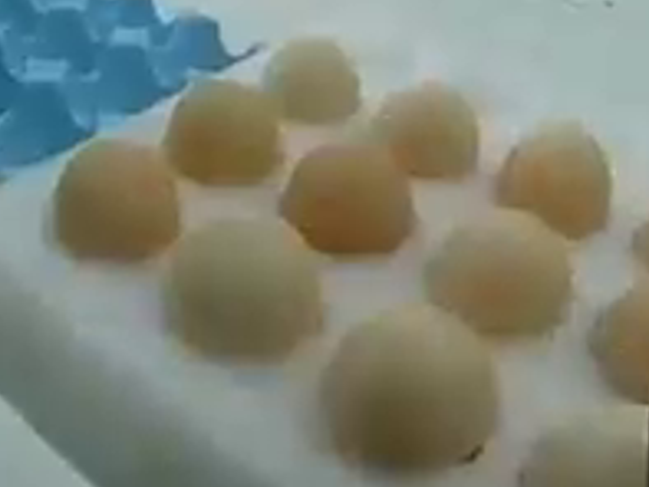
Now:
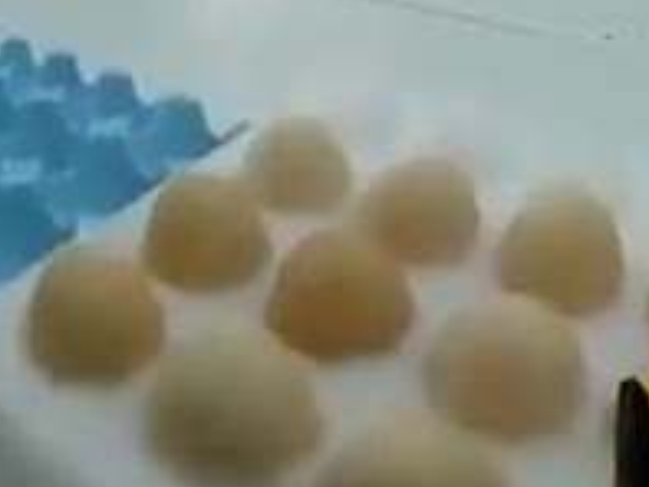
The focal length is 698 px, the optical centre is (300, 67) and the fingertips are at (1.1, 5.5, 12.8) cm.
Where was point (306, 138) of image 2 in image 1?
[322, 59]
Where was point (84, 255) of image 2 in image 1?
[107, 147]
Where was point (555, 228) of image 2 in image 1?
[551, 162]
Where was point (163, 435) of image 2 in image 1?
[176, 313]
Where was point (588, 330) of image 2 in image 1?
[577, 253]
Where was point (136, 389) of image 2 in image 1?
[154, 269]
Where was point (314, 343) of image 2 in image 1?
[323, 240]
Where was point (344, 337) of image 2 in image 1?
[350, 237]
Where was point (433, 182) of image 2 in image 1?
[440, 110]
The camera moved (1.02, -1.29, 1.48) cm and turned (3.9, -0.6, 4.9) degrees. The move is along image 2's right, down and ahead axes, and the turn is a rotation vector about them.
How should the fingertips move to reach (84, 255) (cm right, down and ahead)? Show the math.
Match in image 1: (107, 147)
Lens distortion: too large to triangulate
Estimated depth ≈ 19.7 cm
Right of the camera ≈ -6.5 cm
Down from the camera ≈ 5.6 cm
From the fingertips = (right, down, depth) - fingertips = (-6.5, 5.6, 19.7) - (1.1, 5.5, 12.8) = (-7.6, 0.1, 6.9) cm
Between the fingers? no
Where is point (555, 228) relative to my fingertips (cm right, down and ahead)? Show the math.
Match in image 1: (551, 162)
Lens distortion: too large to triangulate
Estimated depth ≈ 20.8 cm
Right of the camera ≈ 8.1 cm
Down from the camera ≈ 5.2 cm
From the fingertips = (right, down, depth) - fingertips = (8.1, 5.2, 20.8) - (1.1, 5.5, 12.8) = (7.0, -0.3, 8.0) cm
Between the fingers? no
